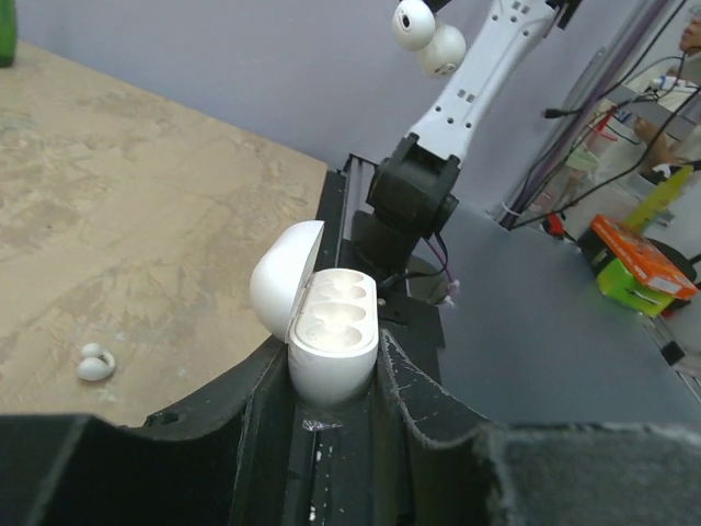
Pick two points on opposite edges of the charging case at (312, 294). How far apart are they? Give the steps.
True span ≈ 4.8 cm
Edges: (281, 235), (363, 390)
Apparent span = √((363 - 281)² + (390 - 235)²) = 175 px
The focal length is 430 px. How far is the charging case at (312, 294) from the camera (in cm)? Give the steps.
Distance from the camera = focal length × true span / apparent span = 430 × 4.8 / 175 = 11.8 cm
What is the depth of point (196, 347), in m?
0.337
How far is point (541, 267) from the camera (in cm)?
69.9
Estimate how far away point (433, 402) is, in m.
0.083
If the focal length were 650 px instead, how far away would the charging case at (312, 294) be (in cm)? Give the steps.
Distance from the camera = focal length × true span / apparent span = 650 × 4.8 / 175 = 17.8 cm
